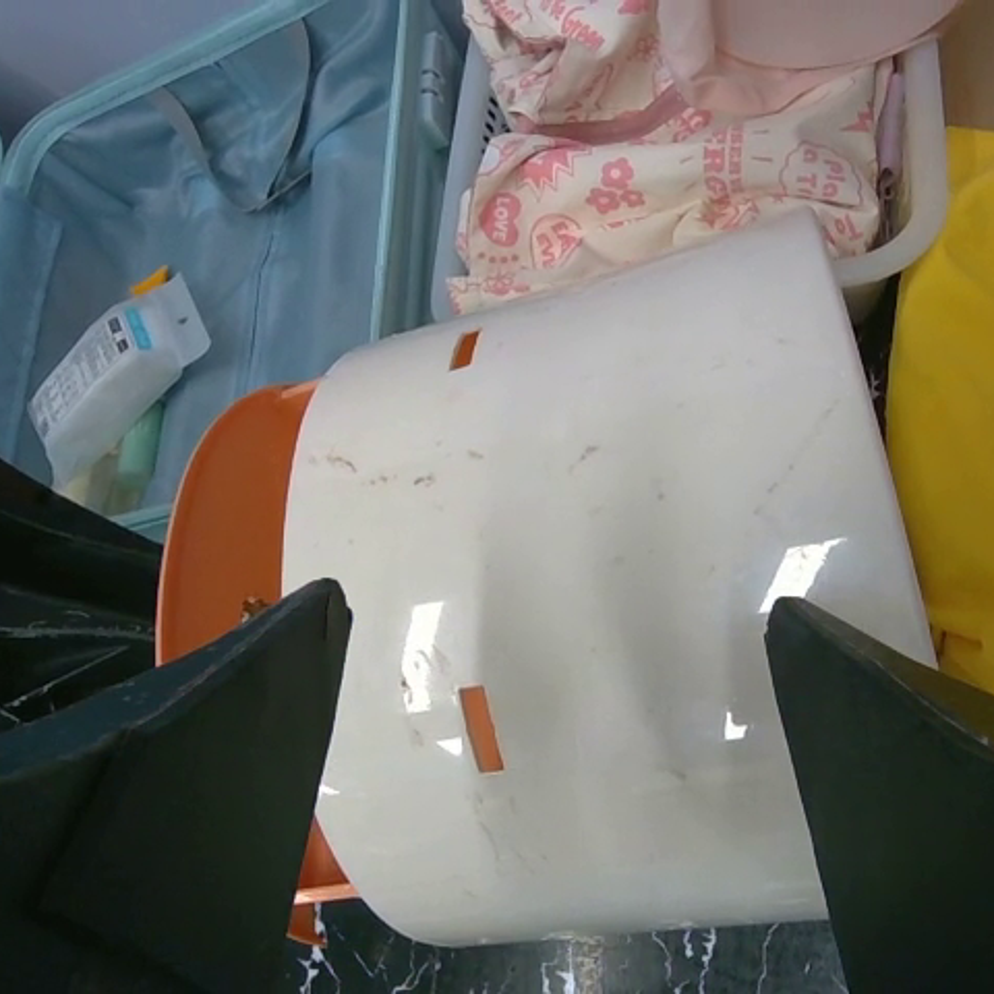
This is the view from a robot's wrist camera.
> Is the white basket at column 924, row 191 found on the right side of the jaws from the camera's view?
Yes
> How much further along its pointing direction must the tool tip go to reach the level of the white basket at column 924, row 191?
24.9cm
